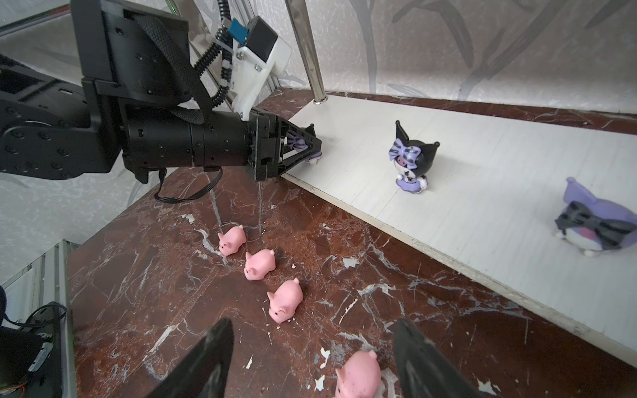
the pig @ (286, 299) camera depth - 26 centimeters
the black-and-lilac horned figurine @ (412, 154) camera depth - 21 centimeters
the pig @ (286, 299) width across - 4 centimeters
